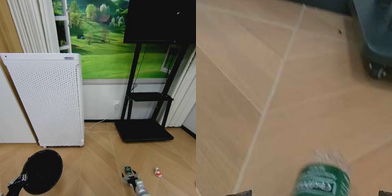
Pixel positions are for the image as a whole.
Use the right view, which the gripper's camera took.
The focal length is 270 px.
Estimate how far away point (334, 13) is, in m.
0.90
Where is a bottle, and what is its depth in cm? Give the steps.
Location: (322, 187)
Endpoints: (295, 184), (349, 184)
Size in pixels = 349 - 295 = 54 px
Physical size ≈ 5.6 cm
Depth = focal length · physical size / size in pixels = 270 · 5.6 / 54 = 28.0 cm
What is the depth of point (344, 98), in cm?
51.0
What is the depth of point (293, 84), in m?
0.51
